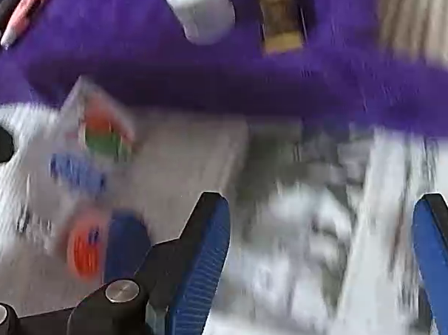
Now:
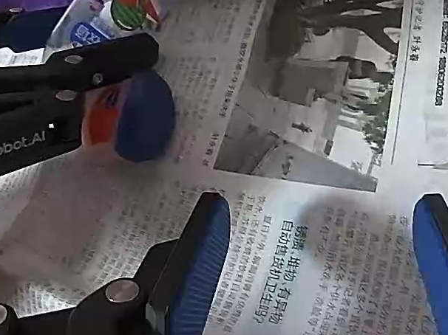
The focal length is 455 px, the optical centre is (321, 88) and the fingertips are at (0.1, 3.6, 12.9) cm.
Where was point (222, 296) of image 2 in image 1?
out of view
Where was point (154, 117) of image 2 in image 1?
[134, 253]
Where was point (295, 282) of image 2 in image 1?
out of view
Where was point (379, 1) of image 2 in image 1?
[345, 158]
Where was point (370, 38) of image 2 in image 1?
[332, 195]
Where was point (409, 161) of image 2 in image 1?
[359, 319]
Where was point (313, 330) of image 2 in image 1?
out of view
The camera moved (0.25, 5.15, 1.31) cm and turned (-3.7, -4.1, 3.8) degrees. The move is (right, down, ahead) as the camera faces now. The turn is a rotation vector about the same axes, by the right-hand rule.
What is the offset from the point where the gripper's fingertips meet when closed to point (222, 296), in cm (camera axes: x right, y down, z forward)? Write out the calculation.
Same point in image 1: out of view, so can't triangulate
Depth ≈ 13.2 cm
Right of the camera ≈ -3.2 cm
Down from the camera ≈ 6.6 cm
From the fingertips = (right, down, depth) - fingertips = (-3.2, 6.6, 13.2) - (0.1, 3.6, 12.9) = (-3.3, 3.0, 0.3) cm
Would closing now pinch that exact spot? no
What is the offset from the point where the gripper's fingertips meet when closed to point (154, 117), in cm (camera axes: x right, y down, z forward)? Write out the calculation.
Same point in image 1: (134, 253)
Lens distortion: too large to triangulate
Depth ≈ 16.4 cm
Right of the camera ≈ -6.3 cm
Down from the camera ≈ 1.1 cm
From the fingertips = (right, down, depth) - fingertips = (-6.3, 1.1, 16.4) - (0.1, 3.6, 12.9) = (-6.4, -2.5, 3.5) cm
Would closing now pinch that exact spot? no
